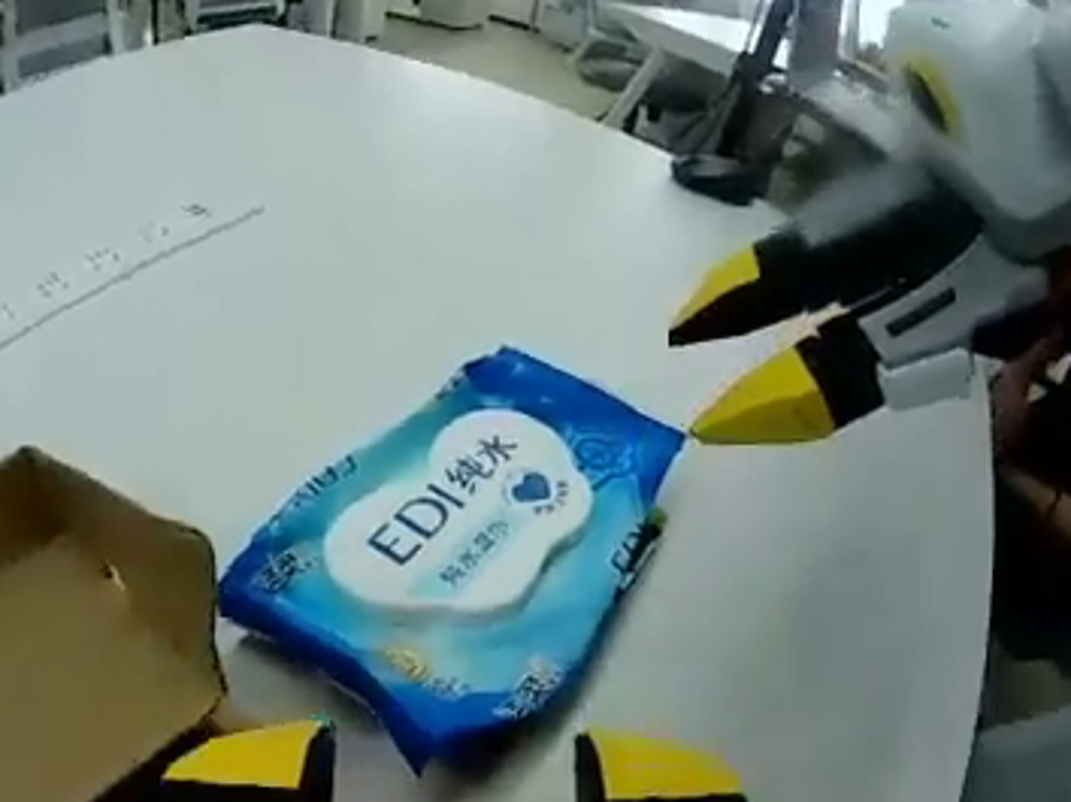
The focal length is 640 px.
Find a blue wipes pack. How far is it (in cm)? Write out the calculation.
Location: (458, 540)
Opposite edges: (359, 449), (597, 640)
Span in pixels = sqrt((597 - 359)^2 + (640 - 449)^2) = 305 px
Physical span: about 11.6 cm
Distance from the camera = focal length * physical span / span in pixels = 640 * 11.6 / 305 = 24.3 cm
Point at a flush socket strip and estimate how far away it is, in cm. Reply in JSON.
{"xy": [110, 273], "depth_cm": 37.1}
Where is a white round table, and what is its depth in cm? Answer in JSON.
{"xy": [367, 192], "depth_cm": 48.0}
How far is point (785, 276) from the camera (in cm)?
20.5
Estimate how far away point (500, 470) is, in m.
0.249
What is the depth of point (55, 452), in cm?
27.1
